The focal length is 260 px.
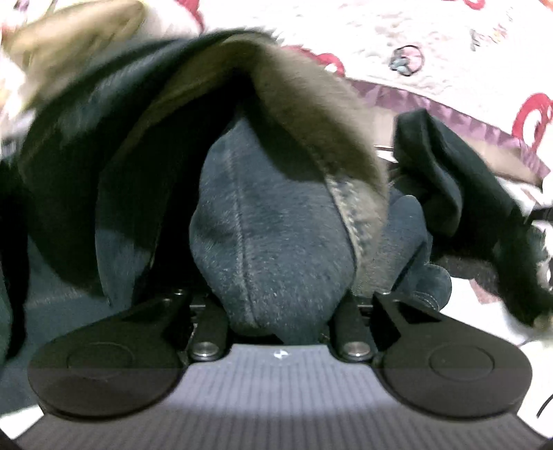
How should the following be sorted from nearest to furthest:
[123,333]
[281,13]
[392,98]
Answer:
[123,333] < [281,13] < [392,98]

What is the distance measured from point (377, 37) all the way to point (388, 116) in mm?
191

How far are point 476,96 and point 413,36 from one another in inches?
9.11

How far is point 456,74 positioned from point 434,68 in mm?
68

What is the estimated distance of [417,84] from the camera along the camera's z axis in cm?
47.6

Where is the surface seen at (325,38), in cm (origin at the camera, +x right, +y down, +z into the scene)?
(9.5, -35.9, 43.1)

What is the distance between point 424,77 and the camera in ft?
1.521

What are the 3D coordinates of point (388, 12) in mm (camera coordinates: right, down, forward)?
(233, -430, 387)

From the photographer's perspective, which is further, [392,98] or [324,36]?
[392,98]

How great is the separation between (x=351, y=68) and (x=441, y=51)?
0.237 meters

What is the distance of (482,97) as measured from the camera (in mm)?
459

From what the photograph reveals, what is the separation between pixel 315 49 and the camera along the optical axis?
0.438 m

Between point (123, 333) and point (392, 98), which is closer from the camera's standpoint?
point (123, 333)

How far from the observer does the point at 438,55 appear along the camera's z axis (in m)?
0.426

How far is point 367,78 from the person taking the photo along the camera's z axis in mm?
485

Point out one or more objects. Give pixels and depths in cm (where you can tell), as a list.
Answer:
- white bedspread [432, 42]: 40.9 cm
- dark blue-grey fleece garment [270, 235]

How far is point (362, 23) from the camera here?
1.351 ft

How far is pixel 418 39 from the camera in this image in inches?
16.23
